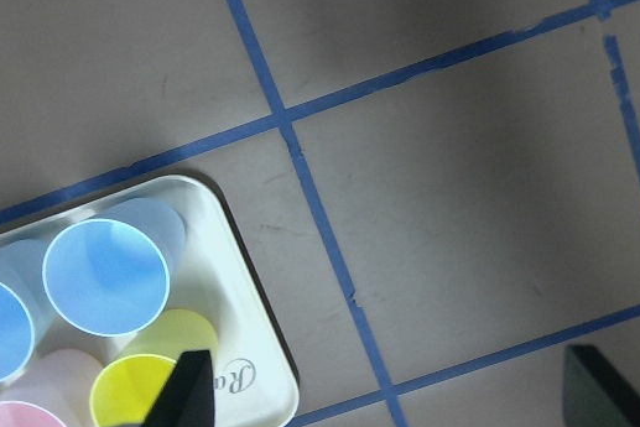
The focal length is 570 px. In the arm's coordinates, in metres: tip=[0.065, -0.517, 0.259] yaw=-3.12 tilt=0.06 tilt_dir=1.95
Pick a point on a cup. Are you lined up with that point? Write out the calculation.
Cup: at (109, 266)
Spot straight below the gripper: (351, 171)
Error right in the picture ≈ -0.175 m
Error up in the picture ≈ -0.060 m
Picture right, in the arm's axes = (cos(yaw), sin(yaw)) = (cos(-3.12), sin(-3.12)) = (-1.000, -0.022)
Picture up, in the arm's axes = (-sin(yaw), cos(yaw)) = (0.022, -1.000)
Move = error right * picture right + error up * picture up = -0.175 * (-1.000, -0.022) + (-0.060) * (0.022, -1.000) = (0.174, 0.064) m
New position = tip + move = (0.065, -0.517) + (0.174, 0.064) = (0.239, -0.453) m
Distance to move = sqrt(0.174^2 + 0.064^2) = 0.185 m
Lined up (within 0.02 m)? 0.185 >= 0.02, so no
